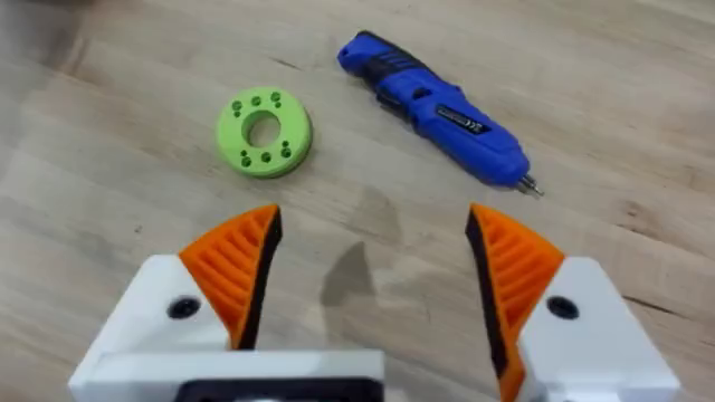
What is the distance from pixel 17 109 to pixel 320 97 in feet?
1.079

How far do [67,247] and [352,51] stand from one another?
370 millimetres

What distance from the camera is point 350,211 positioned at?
1.332 ft

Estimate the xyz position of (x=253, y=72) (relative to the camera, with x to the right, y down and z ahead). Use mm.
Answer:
(-108, -122, 405)

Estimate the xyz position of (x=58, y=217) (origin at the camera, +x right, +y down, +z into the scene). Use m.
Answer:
(-0.327, 0.024, 0.440)

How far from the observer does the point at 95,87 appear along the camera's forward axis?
424 millimetres

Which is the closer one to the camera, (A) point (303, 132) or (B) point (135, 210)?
(A) point (303, 132)

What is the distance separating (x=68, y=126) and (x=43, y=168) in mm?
55

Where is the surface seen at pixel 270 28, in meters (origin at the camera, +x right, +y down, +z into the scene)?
(-0.089, -0.163, 0.399)

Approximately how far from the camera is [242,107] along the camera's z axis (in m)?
0.376

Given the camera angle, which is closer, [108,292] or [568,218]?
[568,218]

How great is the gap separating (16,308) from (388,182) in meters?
0.430

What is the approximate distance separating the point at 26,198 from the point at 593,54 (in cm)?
59.4

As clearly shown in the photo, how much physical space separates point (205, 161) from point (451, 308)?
11.39 inches

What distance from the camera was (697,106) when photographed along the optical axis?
0.366 meters

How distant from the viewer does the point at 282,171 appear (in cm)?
39.0

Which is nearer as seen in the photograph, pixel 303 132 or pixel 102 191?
pixel 303 132

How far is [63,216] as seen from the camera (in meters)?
0.439

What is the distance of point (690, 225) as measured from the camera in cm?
37.5

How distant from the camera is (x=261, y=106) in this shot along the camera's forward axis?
0.374 meters

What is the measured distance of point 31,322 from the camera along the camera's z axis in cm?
44.5
